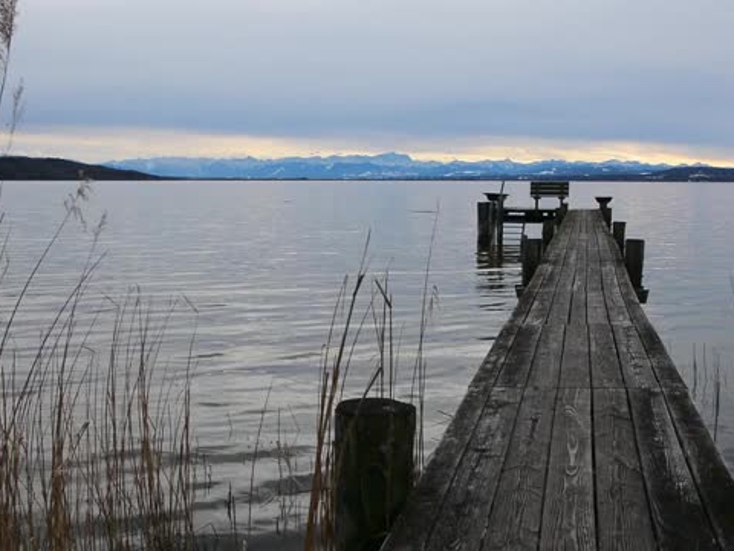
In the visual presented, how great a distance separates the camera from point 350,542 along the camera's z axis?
3.09 meters

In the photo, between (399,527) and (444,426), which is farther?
(444,426)

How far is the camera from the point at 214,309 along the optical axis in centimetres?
1732

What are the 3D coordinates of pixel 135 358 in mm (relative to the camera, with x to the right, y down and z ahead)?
(-3142, 1131, 11691)

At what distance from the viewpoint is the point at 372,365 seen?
11492 mm

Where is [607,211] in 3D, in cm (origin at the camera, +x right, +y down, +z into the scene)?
(593, -156, 2117)

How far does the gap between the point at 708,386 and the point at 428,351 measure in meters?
4.05

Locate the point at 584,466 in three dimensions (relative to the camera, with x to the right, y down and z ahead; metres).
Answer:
(0.92, 0.80, 3.62)

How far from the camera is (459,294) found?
20.1 metres

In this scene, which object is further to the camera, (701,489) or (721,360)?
(721,360)

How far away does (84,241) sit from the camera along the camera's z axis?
37.4 meters

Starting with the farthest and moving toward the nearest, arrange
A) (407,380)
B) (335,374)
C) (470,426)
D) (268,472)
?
(407,380) > (268,472) > (470,426) > (335,374)

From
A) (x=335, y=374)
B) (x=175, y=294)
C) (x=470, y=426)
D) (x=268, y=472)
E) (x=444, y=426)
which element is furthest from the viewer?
(x=175, y=294)

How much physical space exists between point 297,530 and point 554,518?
312cm

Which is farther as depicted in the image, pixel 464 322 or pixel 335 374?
pixel 464 322

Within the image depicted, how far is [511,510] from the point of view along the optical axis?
3186 millimetres

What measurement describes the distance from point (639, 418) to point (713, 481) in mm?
904

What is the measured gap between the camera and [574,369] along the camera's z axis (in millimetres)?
5437

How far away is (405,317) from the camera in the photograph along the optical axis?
16216 mm

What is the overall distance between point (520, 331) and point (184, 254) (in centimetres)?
2542

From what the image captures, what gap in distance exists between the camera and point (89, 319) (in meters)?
15.5

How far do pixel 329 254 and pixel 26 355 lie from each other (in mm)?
20724

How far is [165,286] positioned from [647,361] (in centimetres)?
1699
